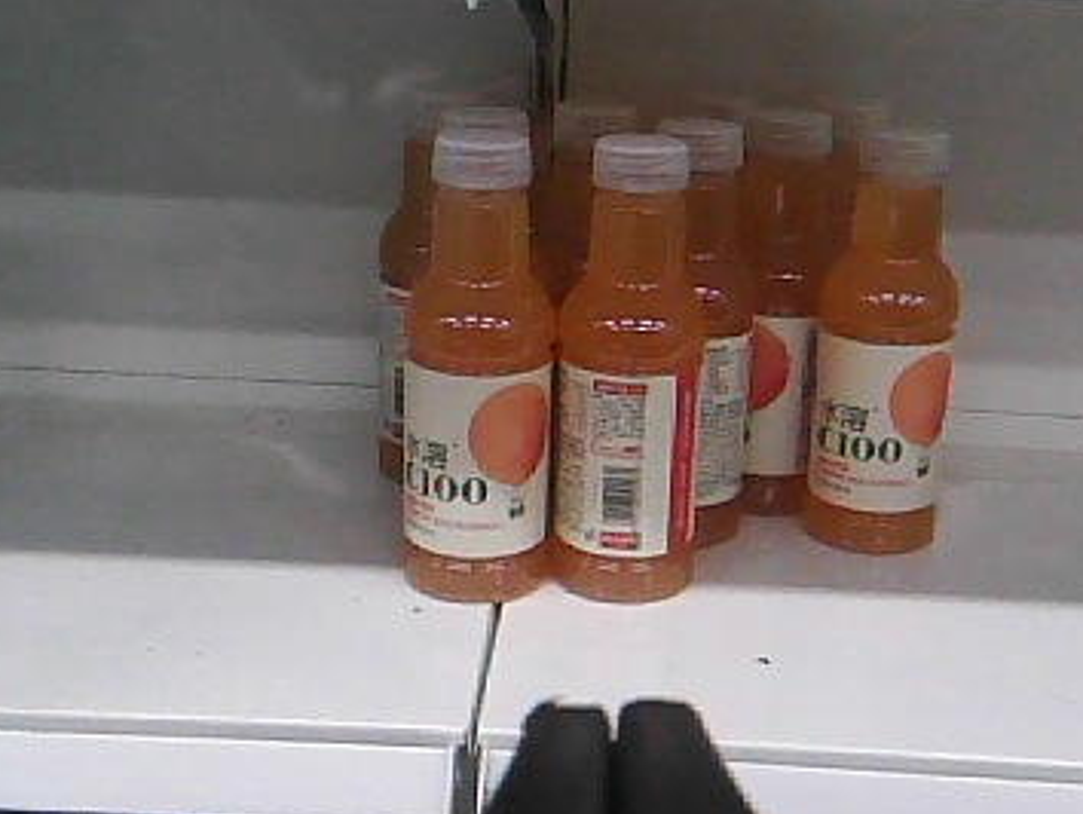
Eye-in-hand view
Give me the depth of the orange bottles. Report lengths in centimetres. Digits only.

61.9

What's your best estimate of how long the orange bottles is? Report lengths in centimetres. Digits only.

19.9

Could you tell me whether the orange bottles would fit into a gap 8 cm wide?

Yes

